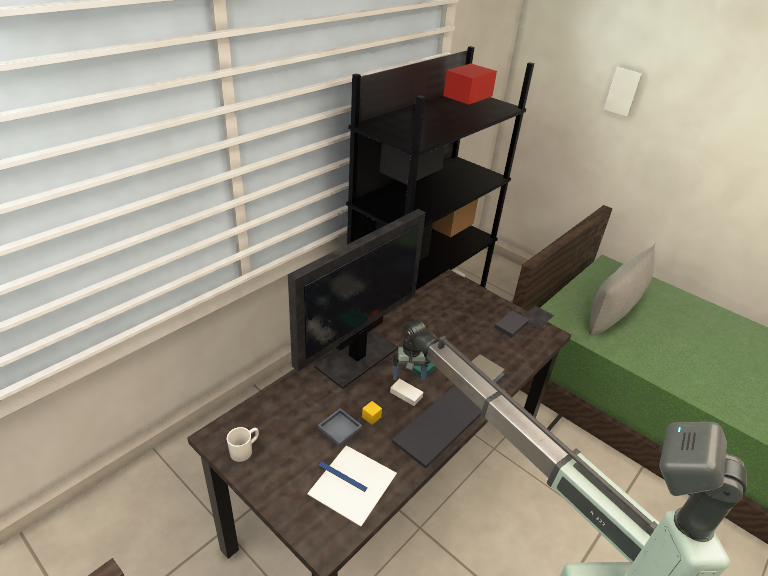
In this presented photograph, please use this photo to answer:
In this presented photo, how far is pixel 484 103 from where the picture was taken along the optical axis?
2.736 metres

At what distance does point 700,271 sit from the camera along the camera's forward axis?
3.408 metres

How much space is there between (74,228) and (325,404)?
1.038 m

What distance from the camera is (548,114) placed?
11.995 ft

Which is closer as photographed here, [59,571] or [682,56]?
[59,571]

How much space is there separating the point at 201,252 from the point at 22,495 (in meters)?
1.259

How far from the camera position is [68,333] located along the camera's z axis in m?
1.985

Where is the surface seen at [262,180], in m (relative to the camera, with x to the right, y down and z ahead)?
(-0.534, -0.472, 2.445)

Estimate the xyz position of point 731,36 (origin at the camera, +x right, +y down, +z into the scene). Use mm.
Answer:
(1763, -1276, 2824)

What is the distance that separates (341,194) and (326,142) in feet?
1.333

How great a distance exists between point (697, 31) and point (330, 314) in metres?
2.525

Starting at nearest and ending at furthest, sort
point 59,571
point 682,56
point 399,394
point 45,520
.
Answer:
point 399,394 < point 59,571 < point 45,520 < point 682,56

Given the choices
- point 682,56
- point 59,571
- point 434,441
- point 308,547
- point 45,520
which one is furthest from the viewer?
point 682,56

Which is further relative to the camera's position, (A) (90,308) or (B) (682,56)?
(B) (682,56)

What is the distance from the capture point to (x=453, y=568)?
7.659 feet

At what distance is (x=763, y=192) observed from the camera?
3010mm

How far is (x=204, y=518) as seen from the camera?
243.7 cm

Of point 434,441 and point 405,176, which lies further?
point 405,176

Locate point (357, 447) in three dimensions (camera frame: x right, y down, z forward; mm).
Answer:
(-90, 544, 1899)

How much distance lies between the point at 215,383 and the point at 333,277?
1.405 meters

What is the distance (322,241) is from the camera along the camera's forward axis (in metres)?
2.820

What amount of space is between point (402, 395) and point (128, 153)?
1300mm

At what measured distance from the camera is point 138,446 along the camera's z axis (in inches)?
103.26
